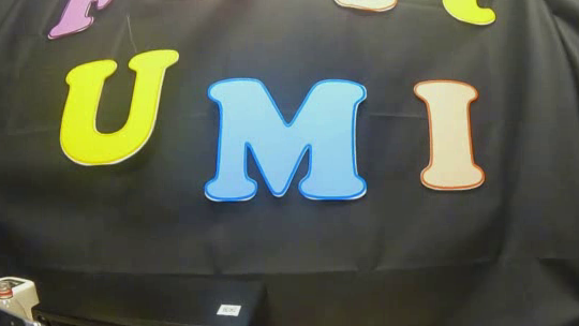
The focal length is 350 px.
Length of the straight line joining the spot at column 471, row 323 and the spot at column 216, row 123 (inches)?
~30.4 inches
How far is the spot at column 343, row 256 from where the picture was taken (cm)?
Around 67.4 centimeters.
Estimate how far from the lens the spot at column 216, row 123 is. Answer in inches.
About 29.1 inches.
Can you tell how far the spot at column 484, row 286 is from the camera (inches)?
It's about 25.3 inches away.
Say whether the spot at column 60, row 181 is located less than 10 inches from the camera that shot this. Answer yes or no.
No.
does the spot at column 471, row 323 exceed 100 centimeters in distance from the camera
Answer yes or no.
No.
